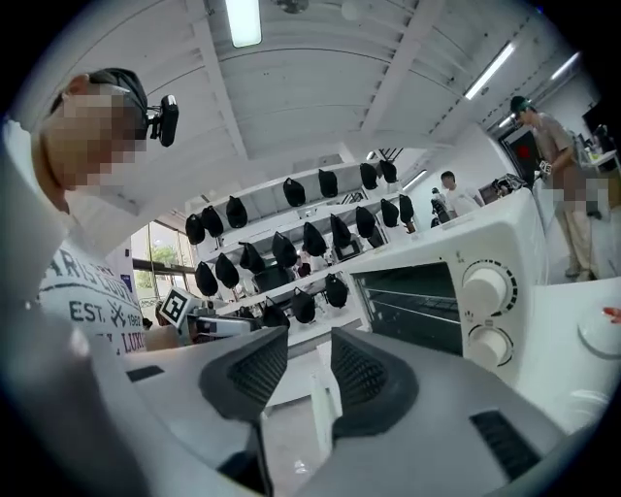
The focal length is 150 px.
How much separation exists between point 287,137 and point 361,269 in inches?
87.48

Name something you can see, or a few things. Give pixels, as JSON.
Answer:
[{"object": "oven", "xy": [445, 297]}]

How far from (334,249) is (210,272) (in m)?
1.12

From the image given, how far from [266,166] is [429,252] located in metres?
2.19

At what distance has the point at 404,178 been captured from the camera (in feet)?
12.78

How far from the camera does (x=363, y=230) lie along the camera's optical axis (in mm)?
1134

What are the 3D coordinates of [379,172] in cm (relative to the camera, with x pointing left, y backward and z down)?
(-73.1, -135.2, -85.6)

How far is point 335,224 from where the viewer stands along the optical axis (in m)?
1.07

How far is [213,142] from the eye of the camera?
1.32m

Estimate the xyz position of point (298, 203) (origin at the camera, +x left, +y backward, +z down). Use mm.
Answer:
(99, -1110, -390)

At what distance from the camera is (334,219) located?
3.546 ft

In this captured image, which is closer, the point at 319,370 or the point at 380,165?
the point at 319,370

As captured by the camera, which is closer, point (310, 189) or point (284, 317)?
point (284, 317)

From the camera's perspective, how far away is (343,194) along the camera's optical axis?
1836 mm

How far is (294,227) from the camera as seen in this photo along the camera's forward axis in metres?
1.08

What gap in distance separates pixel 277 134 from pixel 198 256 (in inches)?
71.48

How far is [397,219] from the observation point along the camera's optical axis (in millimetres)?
1175

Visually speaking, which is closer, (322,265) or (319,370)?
(319,370)
